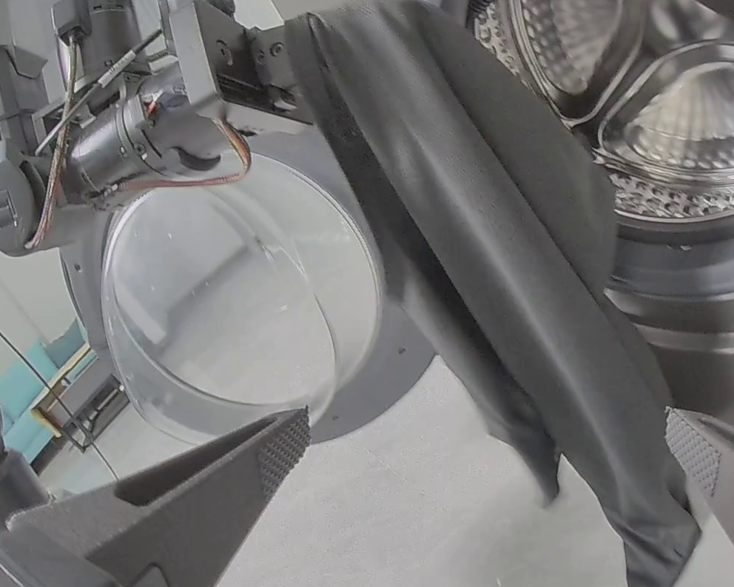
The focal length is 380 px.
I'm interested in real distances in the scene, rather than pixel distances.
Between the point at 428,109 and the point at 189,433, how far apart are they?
0.499 meters

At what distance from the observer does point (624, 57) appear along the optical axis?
363 millimetres

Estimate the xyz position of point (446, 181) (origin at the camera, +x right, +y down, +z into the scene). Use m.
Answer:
(0.036, -0.051, 0.170)

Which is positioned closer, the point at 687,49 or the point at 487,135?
the point at 487,135

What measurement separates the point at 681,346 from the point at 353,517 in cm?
65.8

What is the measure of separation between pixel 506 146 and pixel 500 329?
10.1cm

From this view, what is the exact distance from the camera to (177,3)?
0.566 ft

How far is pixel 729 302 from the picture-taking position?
20.9 cm

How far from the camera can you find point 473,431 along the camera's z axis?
27.04 inches

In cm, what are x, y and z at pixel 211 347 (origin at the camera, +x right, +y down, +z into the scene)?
(-18.6, 6.6, 46.7)

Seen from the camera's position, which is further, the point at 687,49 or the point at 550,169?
the point at 687,49

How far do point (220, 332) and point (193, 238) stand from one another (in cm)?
11.5

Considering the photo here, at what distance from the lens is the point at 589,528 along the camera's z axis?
426 mm

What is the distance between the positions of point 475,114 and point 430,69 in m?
0.031

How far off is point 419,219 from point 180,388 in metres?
0.434

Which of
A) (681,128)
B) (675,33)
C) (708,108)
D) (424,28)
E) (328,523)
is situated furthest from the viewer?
(328,523)

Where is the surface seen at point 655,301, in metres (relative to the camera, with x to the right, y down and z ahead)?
(0.245, 0.016, 0.273)

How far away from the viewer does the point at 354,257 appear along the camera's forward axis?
15.47 inches

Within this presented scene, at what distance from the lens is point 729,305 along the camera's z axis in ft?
0.692

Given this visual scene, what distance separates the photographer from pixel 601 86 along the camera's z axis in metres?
0.426

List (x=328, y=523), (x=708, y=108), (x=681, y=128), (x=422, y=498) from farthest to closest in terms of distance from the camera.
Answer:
(x=328, y=523)
(x=422, y=498)
(x=681, y=128)
(x=708, y=108)

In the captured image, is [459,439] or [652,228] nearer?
[652,228]

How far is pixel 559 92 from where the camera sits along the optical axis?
492mm
